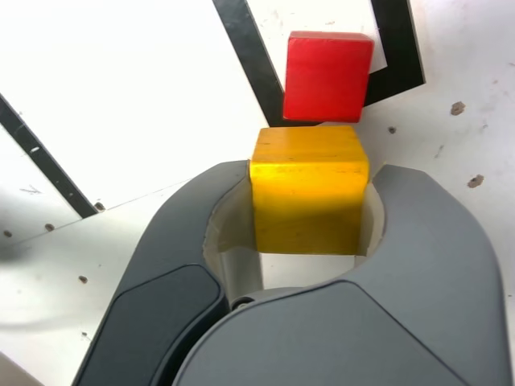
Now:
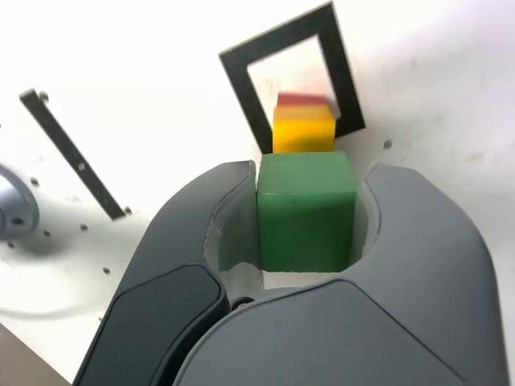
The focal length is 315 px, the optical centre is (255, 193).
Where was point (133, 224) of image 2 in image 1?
[108, 223]
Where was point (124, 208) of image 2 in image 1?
[94, 203]
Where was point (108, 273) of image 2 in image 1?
[85, 281]
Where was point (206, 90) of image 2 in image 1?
[185, 33]
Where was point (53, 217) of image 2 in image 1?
[12, 214]
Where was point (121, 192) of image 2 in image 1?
[88, 183]
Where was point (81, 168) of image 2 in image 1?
[34, 151]
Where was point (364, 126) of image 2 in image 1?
[421, 81]
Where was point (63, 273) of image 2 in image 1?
[35, 280]
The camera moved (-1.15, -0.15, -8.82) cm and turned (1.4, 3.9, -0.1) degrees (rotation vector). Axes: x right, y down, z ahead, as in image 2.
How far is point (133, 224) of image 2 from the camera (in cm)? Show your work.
Same point in image 1: (108, 223)
Lens distortion: small
Without the rotation = (108, 223) rotated by (-1.4, -3.9, 0.1) degrees = (80, 232)
Shift in x = 80 − 133 = -53 px
Pixels from centre = 80 − 255 = -175 px
Depth = (focal length × move right − pixels from centre × move ahead) / shift = (315 × (-1.15) − (-175) × (-8.82)) / (-53) = (-362.25 − 1543.5) / (-53) = -1905.75 / (-53) = 36.0 cm
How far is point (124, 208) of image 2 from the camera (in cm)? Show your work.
Same point in image 1: (94, 203)
Lens distortion: small
Without the rotation = (94, 203) rotated by (-1.4, -3.9, 0.1) degrees = (66, 211)
Shift in x = 66 − 124 = -58 px
Pixels from centre = 66 − 255 = -189 px
Depth = (focal length × move right − pixels from centre × move ahead) / shift = (315 × (-1.15) − (-189) × (-8.82)) / (-58) = (-362.25 − 1666.98) / (-58) = -2029.23 / (-58) = 35.0 cm
